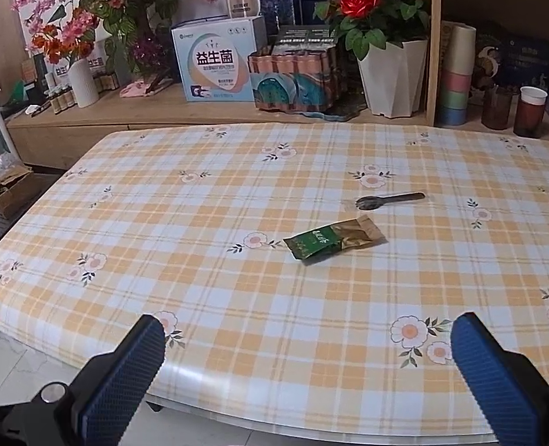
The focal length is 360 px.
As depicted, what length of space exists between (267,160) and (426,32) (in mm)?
439

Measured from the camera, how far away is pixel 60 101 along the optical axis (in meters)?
1.307

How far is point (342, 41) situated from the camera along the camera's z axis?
0.826m

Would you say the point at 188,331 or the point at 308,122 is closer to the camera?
the point at 188,331

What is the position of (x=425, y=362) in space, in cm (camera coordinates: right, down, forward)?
(14.2, 13.5, 30.3)

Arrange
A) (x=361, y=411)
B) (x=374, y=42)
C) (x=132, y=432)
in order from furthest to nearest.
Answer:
(x=132, y=432), (x=374, y=42), (x=361, y=411)

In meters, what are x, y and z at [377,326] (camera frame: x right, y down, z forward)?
(0.104, 0.107, 0.345)

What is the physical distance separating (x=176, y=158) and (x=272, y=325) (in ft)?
1.455

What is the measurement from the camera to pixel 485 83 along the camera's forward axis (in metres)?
0.760

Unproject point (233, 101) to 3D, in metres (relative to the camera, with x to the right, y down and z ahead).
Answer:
(-0.122, -0.349, 0.986)

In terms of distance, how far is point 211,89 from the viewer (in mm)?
991

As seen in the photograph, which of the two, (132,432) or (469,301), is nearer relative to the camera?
(469,301)

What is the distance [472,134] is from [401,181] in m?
0.256

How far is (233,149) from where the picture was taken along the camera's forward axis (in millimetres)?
679

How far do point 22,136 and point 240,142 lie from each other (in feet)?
4.713

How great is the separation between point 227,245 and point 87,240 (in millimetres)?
243

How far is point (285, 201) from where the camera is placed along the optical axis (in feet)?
1.735

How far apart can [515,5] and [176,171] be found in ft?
3.161

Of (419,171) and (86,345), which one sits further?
(419,171)

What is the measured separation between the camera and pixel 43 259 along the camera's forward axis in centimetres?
49.9

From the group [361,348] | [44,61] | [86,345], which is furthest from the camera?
[44,61]

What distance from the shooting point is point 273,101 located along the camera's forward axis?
85.5 centimetres

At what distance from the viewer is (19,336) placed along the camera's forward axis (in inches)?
15.95
